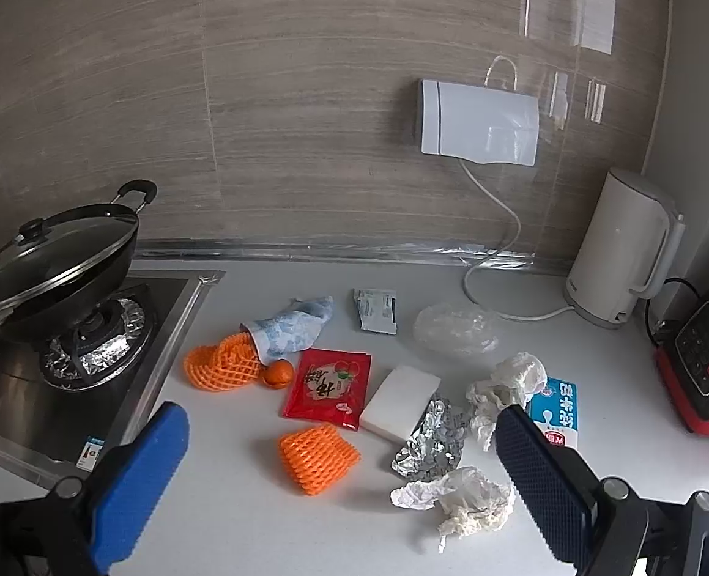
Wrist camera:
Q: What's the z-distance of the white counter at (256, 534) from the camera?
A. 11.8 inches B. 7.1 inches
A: A
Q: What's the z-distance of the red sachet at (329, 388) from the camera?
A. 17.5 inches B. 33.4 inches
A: A
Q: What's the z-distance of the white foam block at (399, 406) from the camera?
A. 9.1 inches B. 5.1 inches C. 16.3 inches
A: C
